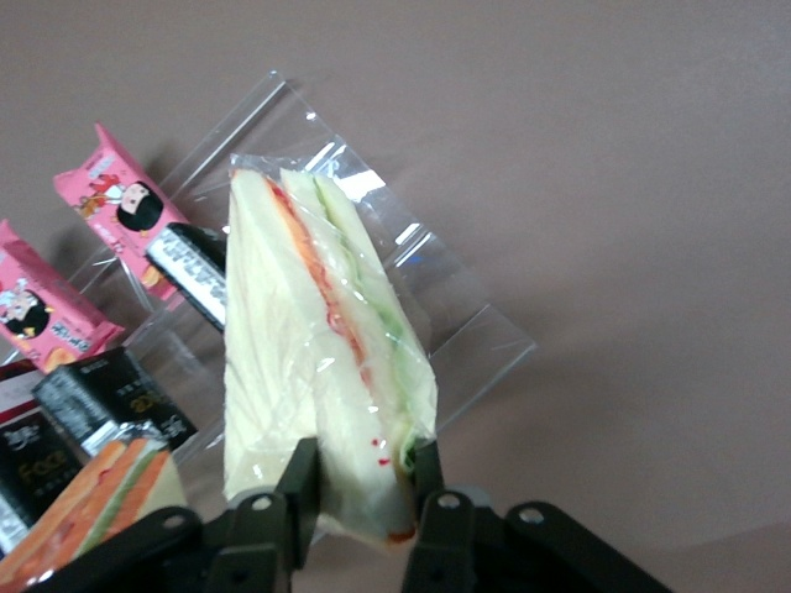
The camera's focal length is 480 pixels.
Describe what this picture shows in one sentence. A black gripper is at a plastic-wrapped sandwich over a clear plastic container, with pink snack packets, dark packages and another sandwich to the left on a plain greyish surface.
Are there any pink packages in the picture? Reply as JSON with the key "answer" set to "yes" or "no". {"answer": "yes"}
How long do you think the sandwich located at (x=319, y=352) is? That's around 119 mm.
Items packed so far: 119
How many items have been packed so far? 119 items
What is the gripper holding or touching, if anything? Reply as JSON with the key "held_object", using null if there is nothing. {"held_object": "wrapped sandwich"}
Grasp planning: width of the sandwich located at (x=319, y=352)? That'd be about 69 mm.
